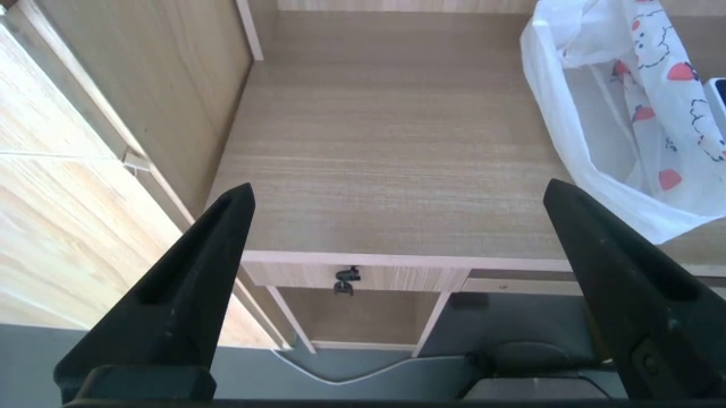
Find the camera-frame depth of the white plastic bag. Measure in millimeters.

532

